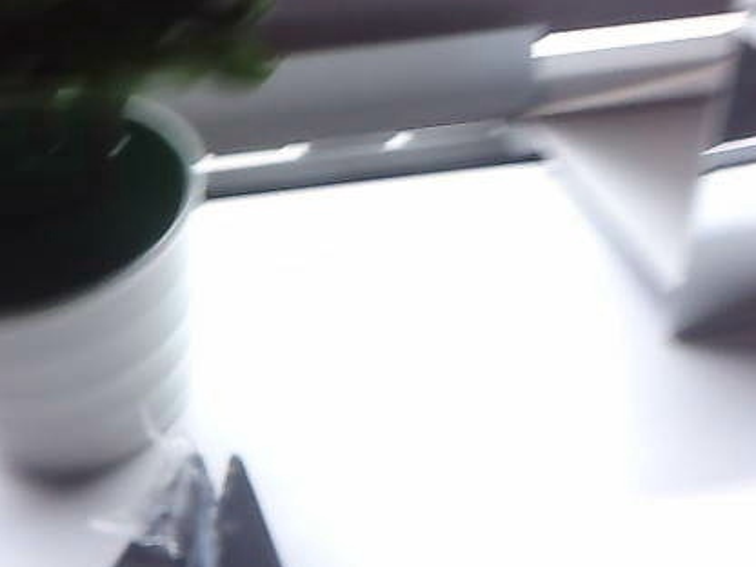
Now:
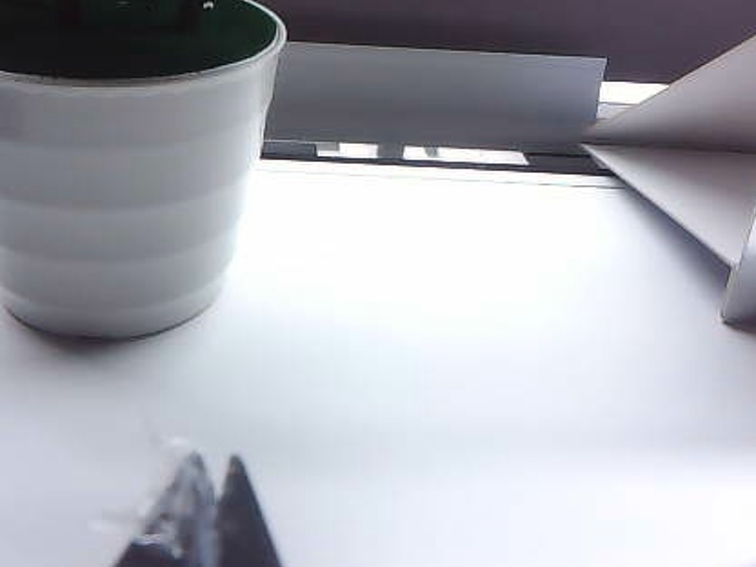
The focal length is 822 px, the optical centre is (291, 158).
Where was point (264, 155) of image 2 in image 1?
[212, 194]
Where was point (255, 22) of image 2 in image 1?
[167, 156]
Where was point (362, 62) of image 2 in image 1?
[297, 70]
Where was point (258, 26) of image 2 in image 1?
[171, 162]
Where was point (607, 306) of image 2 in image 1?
[554, 342]
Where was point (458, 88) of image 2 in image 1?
[398, 77]
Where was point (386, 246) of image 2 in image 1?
[340, 301]
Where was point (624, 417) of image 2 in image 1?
[570, 486]
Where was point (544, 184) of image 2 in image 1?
[490, 183]
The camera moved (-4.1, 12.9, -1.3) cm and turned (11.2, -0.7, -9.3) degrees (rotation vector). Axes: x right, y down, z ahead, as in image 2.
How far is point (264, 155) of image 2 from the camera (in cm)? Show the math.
In image 1: (212, 194)
Lens distortion: small
Corrected for the turn = (212, 194) rotated by (-11.2, 0.7, 9.3) degrees = (202, 345)
Shift in y = 345 - 155 = 190 px
Pixels from centre = 345 - 158 = 187 px
Depth = (focal length * move down - pixels from centre * move ahead) / shift = (822 * 12.9 - 187 * (-1.3)) / 190 = (10603.8 - (-243.1)) / 190 = 10846.9 / 190 = 57.1 cm
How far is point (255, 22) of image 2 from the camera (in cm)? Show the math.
In image 1: (167, 156)
Lens distortion: small
Corrected for the turn = (167, 156) rotated by (-11.2, 0.7, 9.3) degrees = (164, 298)
Shift in y = 298 - 22 = 276 px
Pixels from centre = 298 - 158 = 140 px
Depth = (focal length * move down - pixels from centre * move ahead) / shift = (822 * 12.9 - 140 * (-1.3)) / 276 = (10603.8 - (-182)) / 276 = 10785.8 / 276 = 39.1 cm
